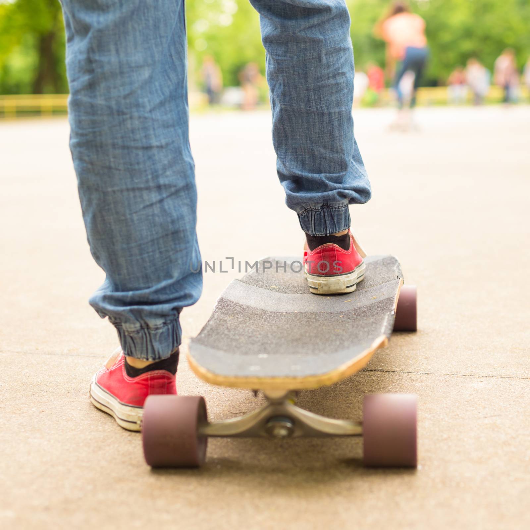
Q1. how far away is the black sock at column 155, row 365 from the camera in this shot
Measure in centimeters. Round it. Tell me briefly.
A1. Approximately 107 cm.

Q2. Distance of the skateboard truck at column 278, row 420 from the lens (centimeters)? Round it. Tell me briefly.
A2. Approximately 98 cm.

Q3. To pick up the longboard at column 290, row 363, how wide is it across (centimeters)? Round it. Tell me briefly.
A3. About 22 cm across.

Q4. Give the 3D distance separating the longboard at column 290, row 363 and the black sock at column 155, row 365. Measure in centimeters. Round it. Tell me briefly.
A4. They're about 17 cm apart.

